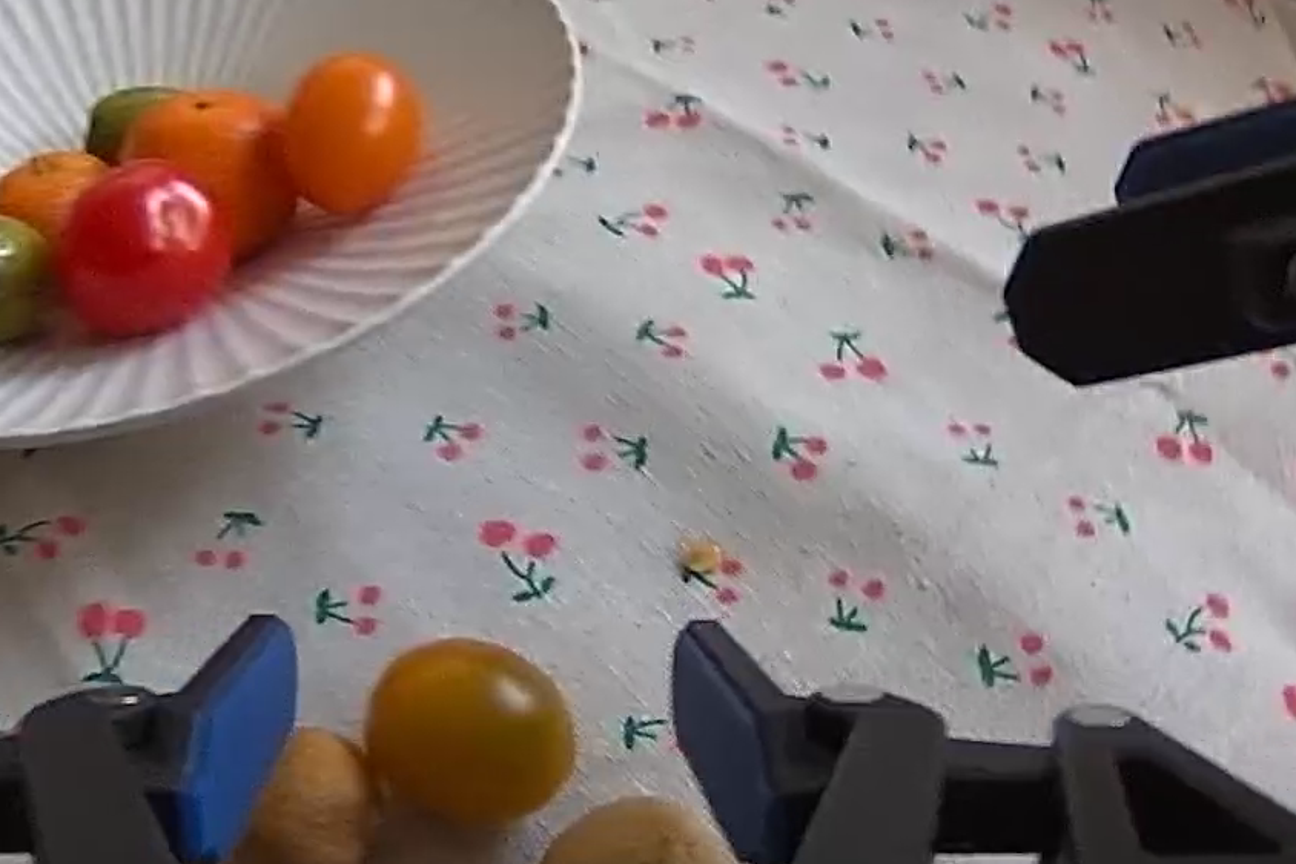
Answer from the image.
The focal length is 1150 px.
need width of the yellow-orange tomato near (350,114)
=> 30 mm
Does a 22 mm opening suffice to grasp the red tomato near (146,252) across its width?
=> no
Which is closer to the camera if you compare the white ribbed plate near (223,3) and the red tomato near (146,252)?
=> the red tomato
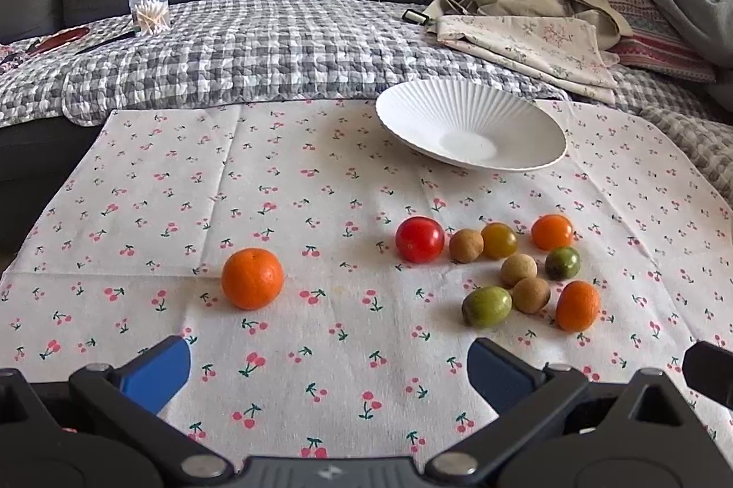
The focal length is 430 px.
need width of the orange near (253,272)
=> 42 mm
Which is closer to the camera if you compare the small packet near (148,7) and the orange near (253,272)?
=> the orange
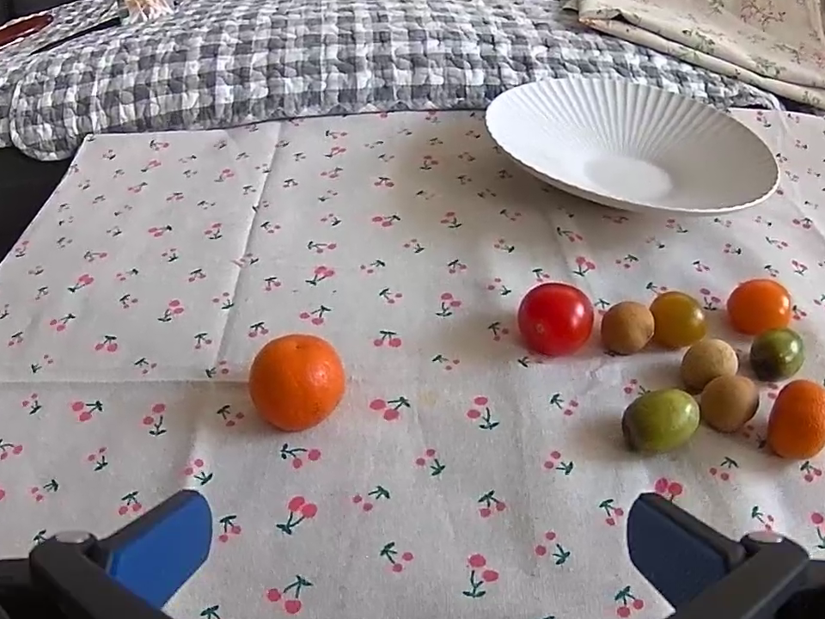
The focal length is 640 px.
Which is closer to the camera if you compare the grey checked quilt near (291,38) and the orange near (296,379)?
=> the orange
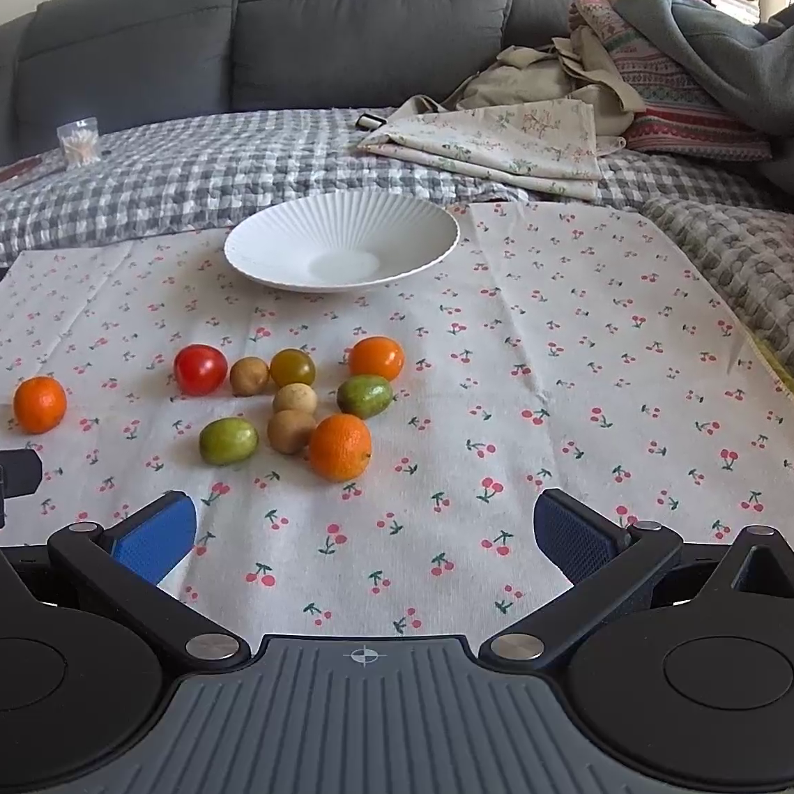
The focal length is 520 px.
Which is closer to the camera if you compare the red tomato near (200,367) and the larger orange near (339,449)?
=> the larger orange
